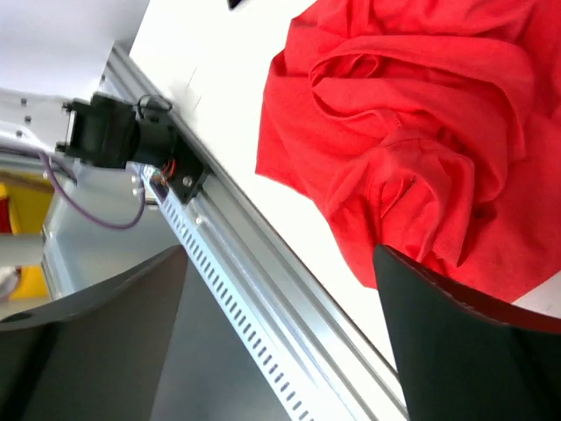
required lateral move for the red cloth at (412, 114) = right
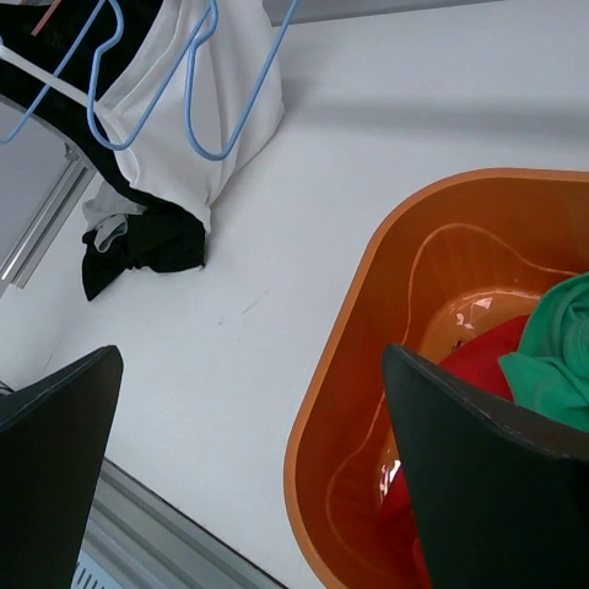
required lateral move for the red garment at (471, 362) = right
